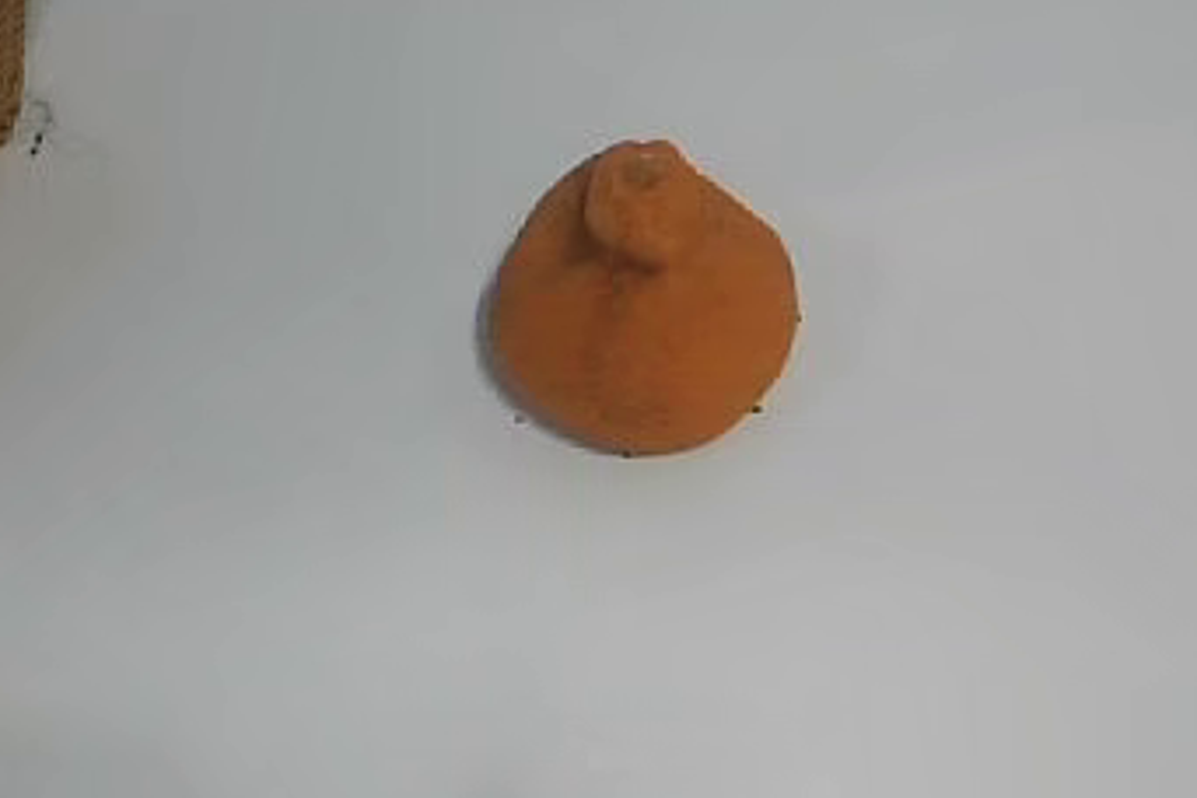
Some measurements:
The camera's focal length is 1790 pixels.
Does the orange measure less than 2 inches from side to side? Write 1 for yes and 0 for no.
0

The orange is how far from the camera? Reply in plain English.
From the viewpoint of this photo, the orange is 17.6 inches away.

